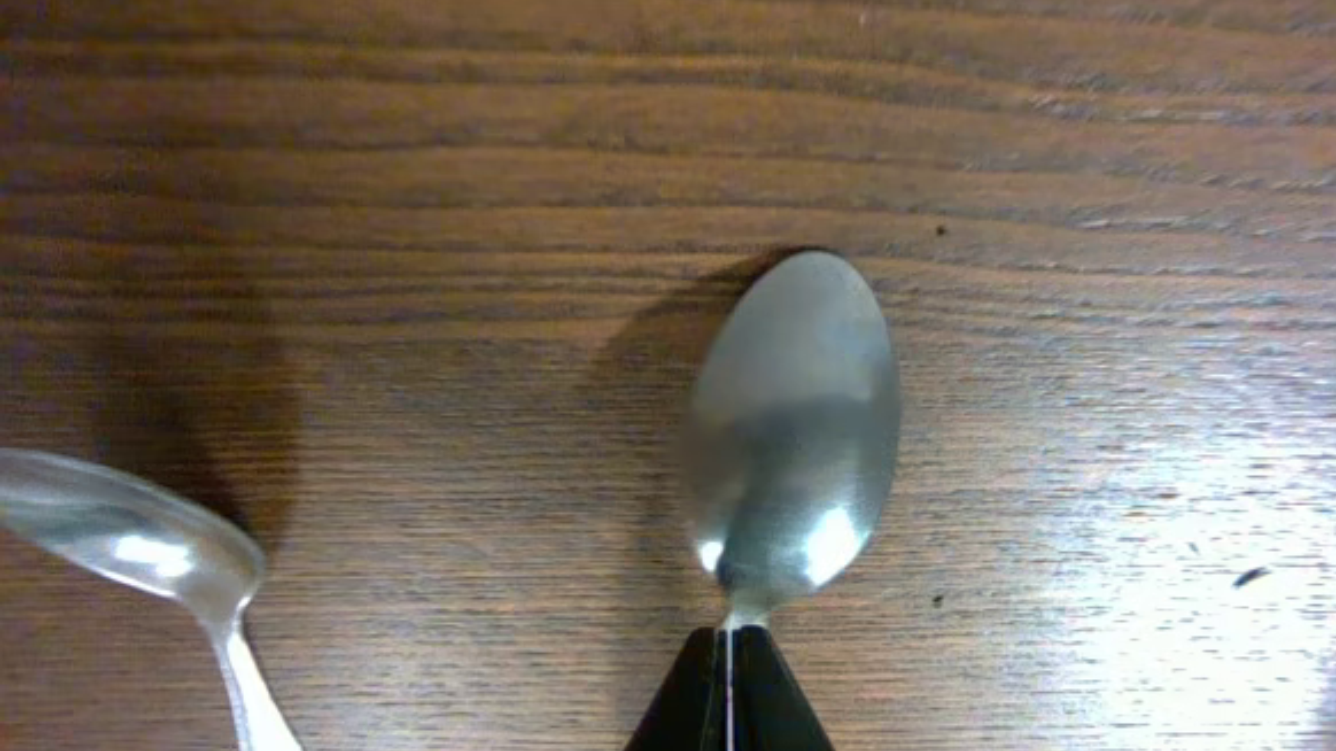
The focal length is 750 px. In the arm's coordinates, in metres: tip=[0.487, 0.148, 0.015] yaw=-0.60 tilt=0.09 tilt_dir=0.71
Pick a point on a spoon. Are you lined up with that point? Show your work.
Spoon: pixel (109, 522)
Going straight down, the gripper lands at: (728, 584)
Gap right in the picture ≈ -0.080 m
Gap up in the picture ≈ 0.016 m
Picture right, in the arm's axes = (cos(yaw), sin(yaw)) = (cos(-0.60), sin(-0.60)) = (0.825, -0.565)
Picture up, in the arm's axes = (-sin(yaw), cos(yaw)) = (0.565, 0.825)
Move = gap right × picture right + gap up × picture up = -0.080 × (0.825, -0.565) + 0.016 × (0.565, 0.825) = (-0.057, 0.058) m
Target = tip + move = (0.487, 0.148) + (-0.057, 0.058) = (0.430, 0.206) m
Length of the move = √((-0.057)² + 0.058²) = 0.081 m
Lined up (within 0.02 m)? 0.081 ≥ 0.02, so no
